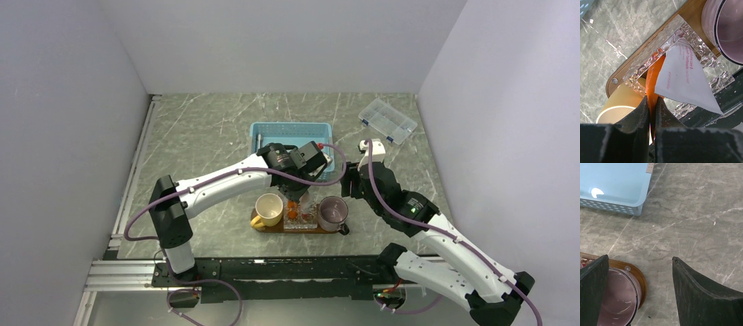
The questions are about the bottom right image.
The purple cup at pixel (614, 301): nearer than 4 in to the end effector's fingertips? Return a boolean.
False
